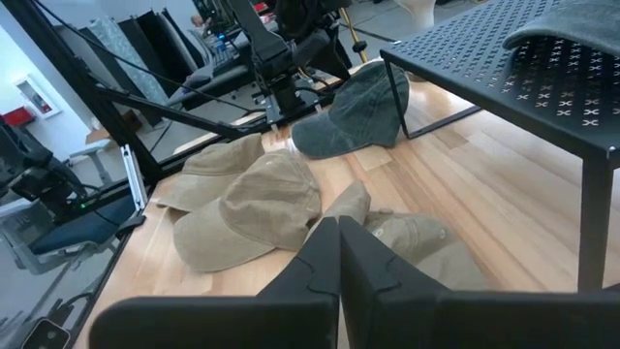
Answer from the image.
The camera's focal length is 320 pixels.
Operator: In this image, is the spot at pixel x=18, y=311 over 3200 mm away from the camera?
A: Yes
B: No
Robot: B: No
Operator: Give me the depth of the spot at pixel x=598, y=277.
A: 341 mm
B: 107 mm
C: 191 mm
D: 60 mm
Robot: C: 191 mm
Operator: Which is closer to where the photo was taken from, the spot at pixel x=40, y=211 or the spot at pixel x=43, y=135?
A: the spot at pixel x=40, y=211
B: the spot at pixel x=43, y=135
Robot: A: the spot at pixel x=40, y=211
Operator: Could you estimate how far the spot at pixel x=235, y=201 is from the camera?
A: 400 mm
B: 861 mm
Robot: A: 400 mm
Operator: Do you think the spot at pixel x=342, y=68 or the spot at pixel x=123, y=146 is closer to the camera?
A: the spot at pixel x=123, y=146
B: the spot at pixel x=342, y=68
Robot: B: the spot at pixel x=342, y=68
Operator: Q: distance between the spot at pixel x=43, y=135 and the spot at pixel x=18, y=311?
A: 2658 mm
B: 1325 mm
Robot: A: 2658 mm
